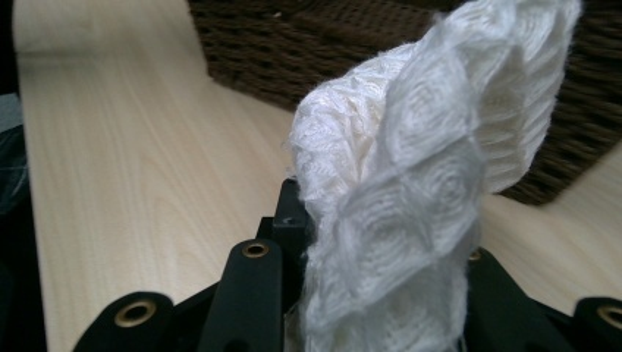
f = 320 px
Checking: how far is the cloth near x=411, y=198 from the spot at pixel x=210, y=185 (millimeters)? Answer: I get 164 millimeters.
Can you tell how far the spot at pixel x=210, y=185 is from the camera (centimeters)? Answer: 20.1 centimeters from the camera.
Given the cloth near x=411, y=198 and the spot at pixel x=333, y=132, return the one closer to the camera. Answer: The cloth near x=411, y=198 sits closer.
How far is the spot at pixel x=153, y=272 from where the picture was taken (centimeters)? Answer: The depth is 16.9 centimeters.
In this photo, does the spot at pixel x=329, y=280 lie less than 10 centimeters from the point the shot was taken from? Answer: Yes
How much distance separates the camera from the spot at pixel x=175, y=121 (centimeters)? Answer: About 23.9 centimeters.
